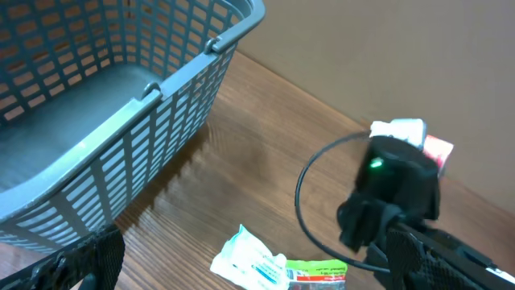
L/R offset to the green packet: 89 mm to the right
